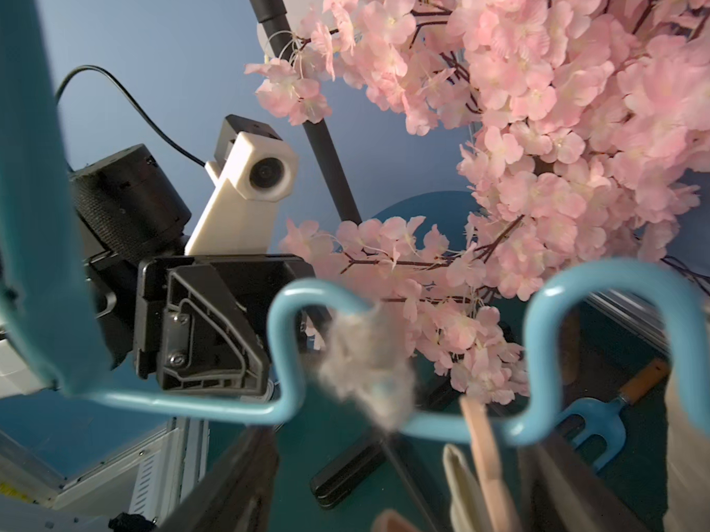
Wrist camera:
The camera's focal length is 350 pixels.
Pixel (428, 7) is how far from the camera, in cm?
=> 28.5 cm
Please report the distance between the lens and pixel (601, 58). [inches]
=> 9.1 in
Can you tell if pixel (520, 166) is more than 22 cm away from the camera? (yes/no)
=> Yes
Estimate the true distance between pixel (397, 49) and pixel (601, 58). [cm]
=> 15.1 cm
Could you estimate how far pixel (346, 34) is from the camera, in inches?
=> 10.6 in
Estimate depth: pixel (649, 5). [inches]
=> 8.8 in
